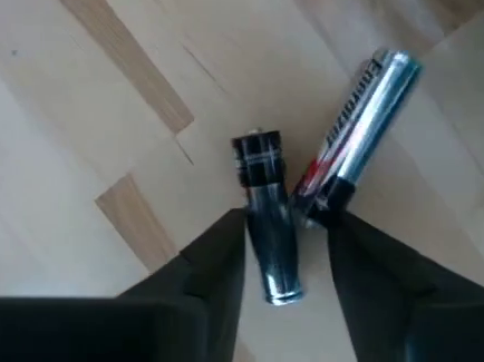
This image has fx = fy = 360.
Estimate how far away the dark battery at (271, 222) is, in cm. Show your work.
True size ≈ 5.0 cm
Endpoints: (254, 132), (287, 303)
Apparent size = √((287 - 254)² + (303 - 132)²) = 174 px
Depth = focal length × true size / apparent size = 360 × 5.0 / 174 = 10.3 cm
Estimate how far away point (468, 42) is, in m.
0.100
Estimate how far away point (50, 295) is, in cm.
13.0
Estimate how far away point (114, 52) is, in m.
0.113
